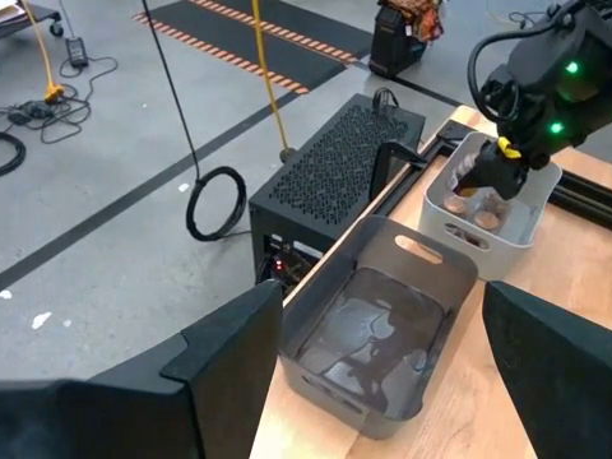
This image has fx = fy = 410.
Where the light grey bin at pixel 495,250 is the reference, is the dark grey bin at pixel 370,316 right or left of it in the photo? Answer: left
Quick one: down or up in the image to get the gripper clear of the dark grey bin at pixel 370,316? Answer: up
